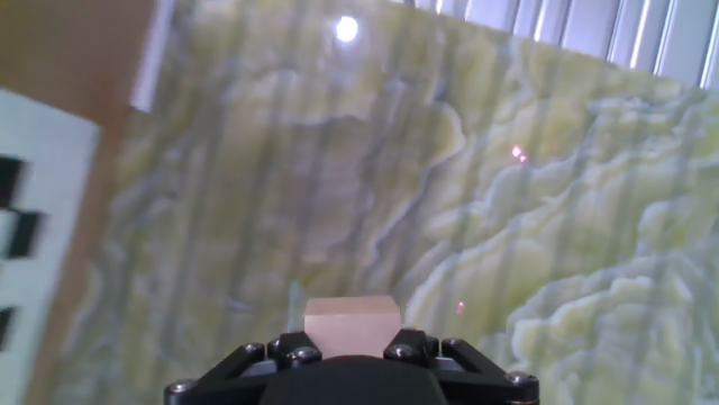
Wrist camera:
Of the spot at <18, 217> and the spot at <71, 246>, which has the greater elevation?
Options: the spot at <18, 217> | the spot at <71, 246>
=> the spot at <18, 217>
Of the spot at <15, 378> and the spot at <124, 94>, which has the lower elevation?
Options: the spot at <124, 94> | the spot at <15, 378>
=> the spot at <124, 94>
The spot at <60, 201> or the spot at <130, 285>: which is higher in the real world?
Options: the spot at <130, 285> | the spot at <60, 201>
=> the spot at <60, 201>
